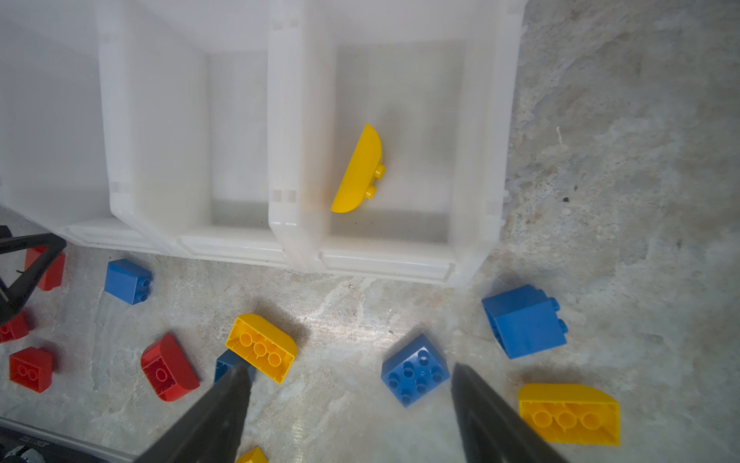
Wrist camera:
Q: Verify: width of the curved yellow lego at x=366, y=169 > 50 mm?
A: No
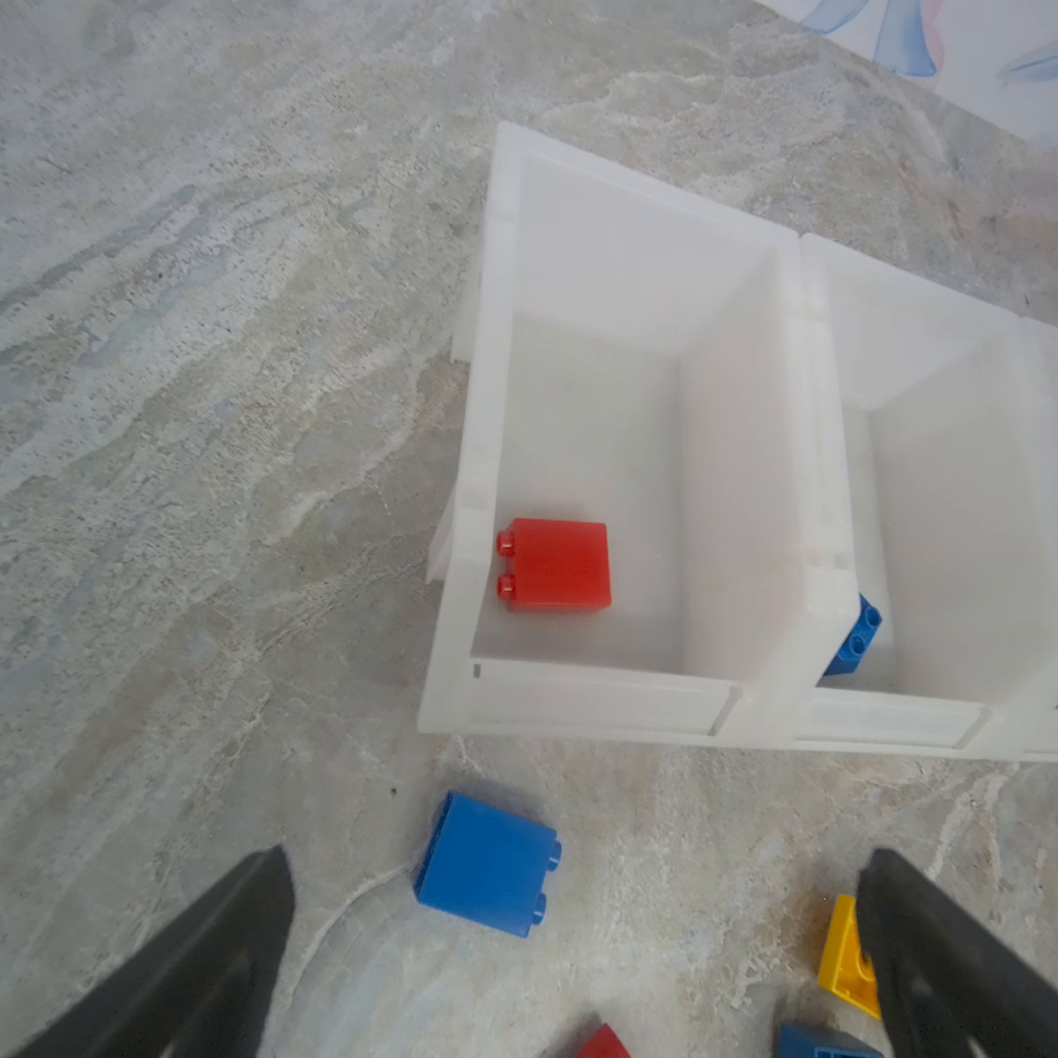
Q: Verify: width of the blue lego at x=489, y=861 > 50 mm?
A: No
